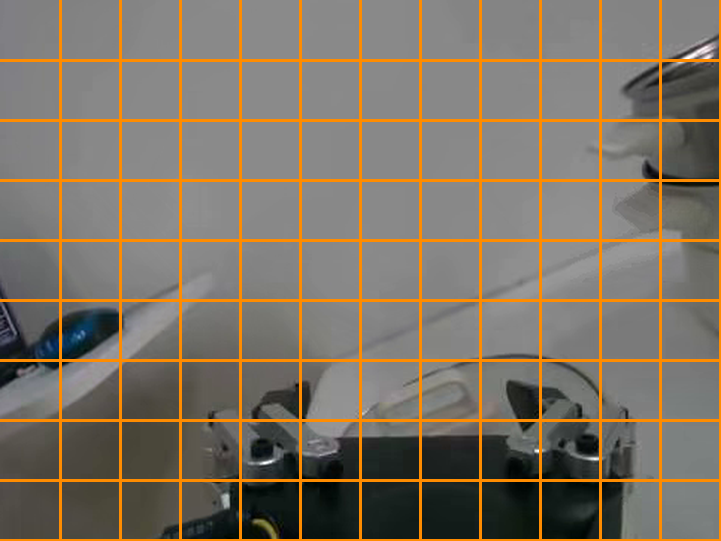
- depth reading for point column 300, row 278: 0.723 m
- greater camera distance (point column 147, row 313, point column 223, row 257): point column 223, row 257
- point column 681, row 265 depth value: 0.534 m
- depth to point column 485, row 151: 0.651 m
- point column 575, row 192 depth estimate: 0.655 m
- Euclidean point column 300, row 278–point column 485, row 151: 0.315 m
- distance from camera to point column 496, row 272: 0.695 m
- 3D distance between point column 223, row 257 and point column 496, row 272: 0.396 m
